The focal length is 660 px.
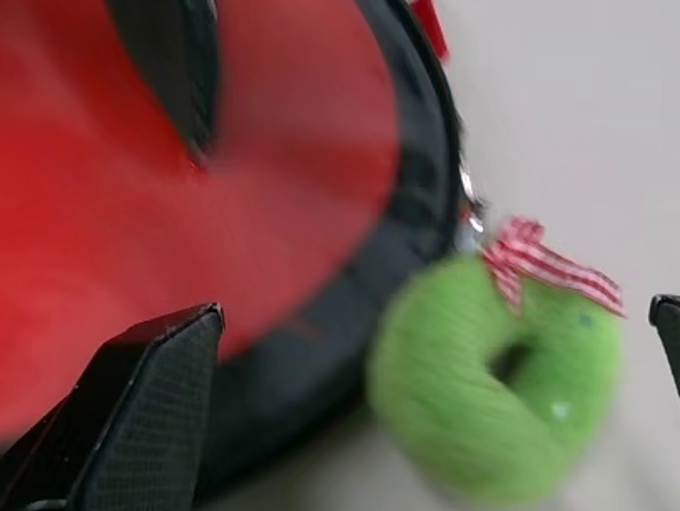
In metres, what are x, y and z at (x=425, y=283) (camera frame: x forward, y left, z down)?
(0.150, -0.020, 0.006)

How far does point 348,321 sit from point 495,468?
0.045m

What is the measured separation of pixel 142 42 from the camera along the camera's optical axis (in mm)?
136

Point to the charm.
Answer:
[495,376]

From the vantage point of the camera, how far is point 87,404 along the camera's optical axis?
0.230 ft

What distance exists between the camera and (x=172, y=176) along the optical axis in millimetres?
148

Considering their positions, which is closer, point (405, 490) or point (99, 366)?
point (99, 366)

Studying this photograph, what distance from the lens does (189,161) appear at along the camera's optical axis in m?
0.151

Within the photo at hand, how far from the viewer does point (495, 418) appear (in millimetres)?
134

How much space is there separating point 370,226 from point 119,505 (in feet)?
0.357

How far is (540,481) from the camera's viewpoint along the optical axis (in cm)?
13.6

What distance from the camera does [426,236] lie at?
172 mm

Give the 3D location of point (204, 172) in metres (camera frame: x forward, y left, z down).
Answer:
(0.152, 0.030, -0.019)

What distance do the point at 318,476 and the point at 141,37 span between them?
98 mm

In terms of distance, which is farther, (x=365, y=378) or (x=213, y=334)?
(x=365, y=378)

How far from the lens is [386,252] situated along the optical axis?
6.48 inches

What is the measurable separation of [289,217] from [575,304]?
2.85 inches

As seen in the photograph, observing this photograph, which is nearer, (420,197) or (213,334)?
(213,334)
